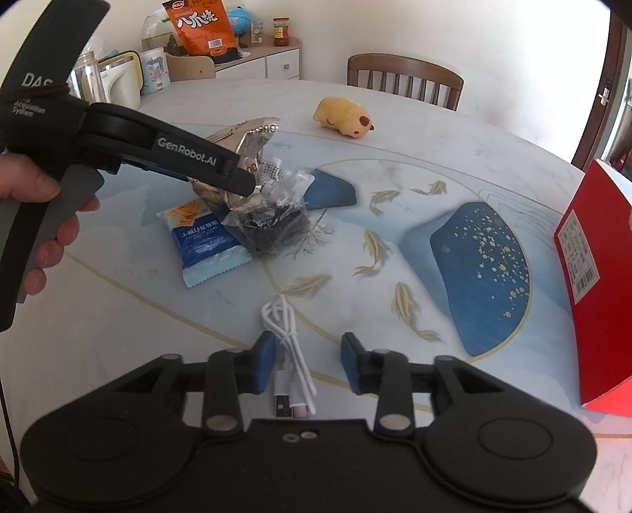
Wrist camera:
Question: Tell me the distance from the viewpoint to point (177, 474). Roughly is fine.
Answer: 4 centimeters

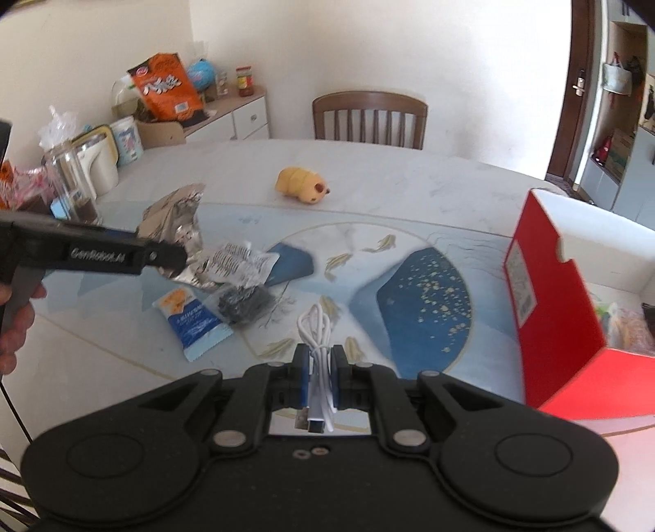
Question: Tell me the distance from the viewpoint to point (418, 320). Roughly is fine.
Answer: 28 centimeters

